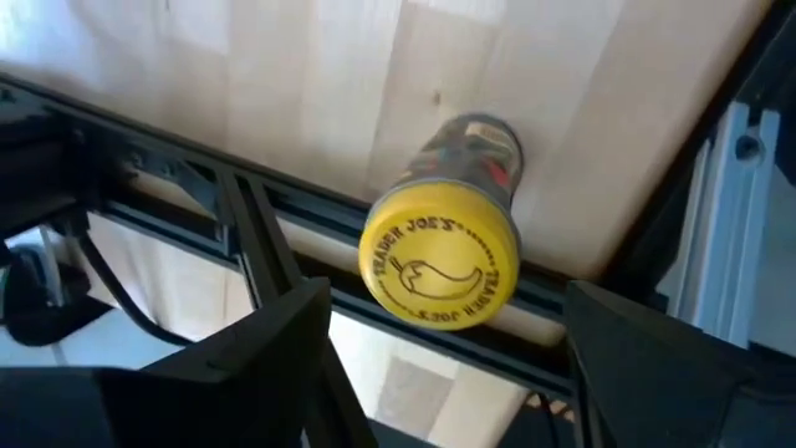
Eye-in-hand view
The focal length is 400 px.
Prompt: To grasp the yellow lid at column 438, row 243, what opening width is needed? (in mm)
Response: about 47 mm

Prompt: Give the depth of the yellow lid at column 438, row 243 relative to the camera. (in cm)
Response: about 11.6 cm

